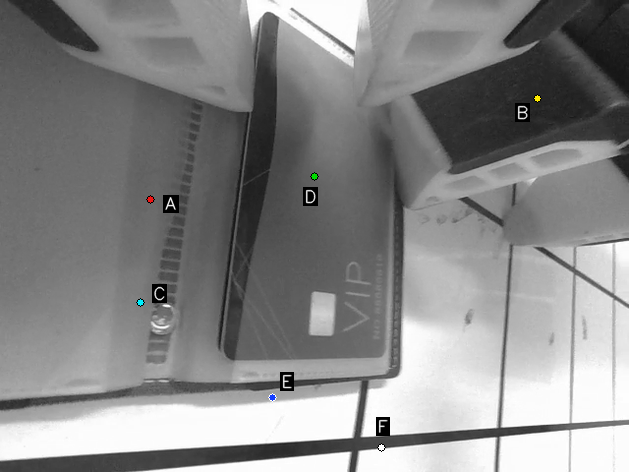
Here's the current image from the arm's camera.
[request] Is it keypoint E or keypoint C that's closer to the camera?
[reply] Of keypoint C and keypoint E, the one nearer the lens is keypoint C.
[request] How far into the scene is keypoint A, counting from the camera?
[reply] From where the picture was taken, keypoint A is about 8 cm away.
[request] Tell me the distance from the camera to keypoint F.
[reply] As far as I can tell, keypoint F is 13 cm from the camera.
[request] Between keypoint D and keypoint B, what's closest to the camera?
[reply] Looking at keypoint D and keypoint B, what sits nearer the lens is keypoint B.
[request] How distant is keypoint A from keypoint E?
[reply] distance from keypoint E to keypoint A is roughly 6 cm
